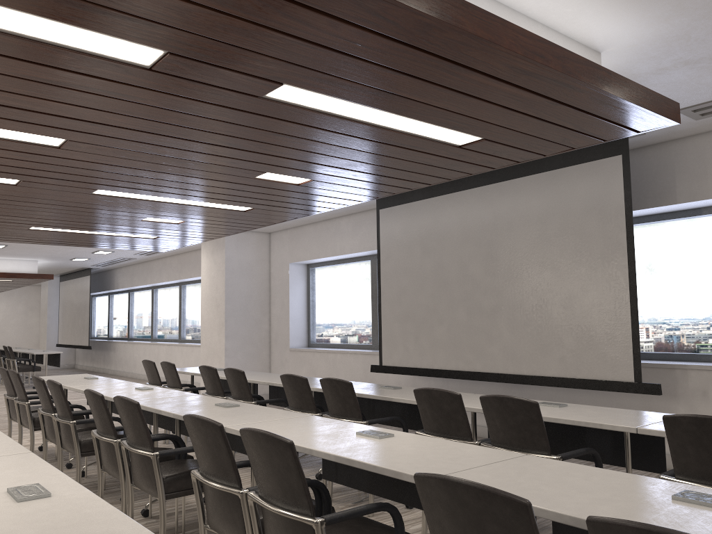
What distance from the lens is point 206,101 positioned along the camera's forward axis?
10.3 ft

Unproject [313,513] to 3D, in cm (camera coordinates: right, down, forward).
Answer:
(-15, 88, 221)

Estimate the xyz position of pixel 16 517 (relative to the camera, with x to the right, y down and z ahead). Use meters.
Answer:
(-0.99, 0.73, 1.79)

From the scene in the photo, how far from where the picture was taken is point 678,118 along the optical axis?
3.61m

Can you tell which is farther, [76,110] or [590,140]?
[590,140]

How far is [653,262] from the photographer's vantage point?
608 cm

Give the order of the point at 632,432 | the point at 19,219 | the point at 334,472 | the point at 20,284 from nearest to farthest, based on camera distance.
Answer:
the point at 632,432, the point at 334,472, the point at 19,219, the point at 20,284

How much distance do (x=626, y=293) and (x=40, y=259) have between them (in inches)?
528

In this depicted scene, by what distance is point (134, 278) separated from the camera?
632 inches

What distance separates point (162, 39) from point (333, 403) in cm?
286

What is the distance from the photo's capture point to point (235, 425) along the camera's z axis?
3.35m

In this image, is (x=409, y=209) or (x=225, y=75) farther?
(x=409, y=209)

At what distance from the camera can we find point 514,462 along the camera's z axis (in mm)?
2393

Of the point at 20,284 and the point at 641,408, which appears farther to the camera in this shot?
the point at 20,284

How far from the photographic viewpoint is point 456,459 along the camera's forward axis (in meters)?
2.46

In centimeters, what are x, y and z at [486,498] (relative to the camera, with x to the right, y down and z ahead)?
(31, 56, 149)

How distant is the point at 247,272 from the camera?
10.5 meters

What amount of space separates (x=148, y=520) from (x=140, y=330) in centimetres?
1326

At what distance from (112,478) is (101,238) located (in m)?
3.63

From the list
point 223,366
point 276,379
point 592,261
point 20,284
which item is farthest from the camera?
point 20,284

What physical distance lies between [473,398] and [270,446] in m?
2.39

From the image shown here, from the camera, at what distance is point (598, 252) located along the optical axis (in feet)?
17.7

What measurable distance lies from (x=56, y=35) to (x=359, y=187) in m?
3.03
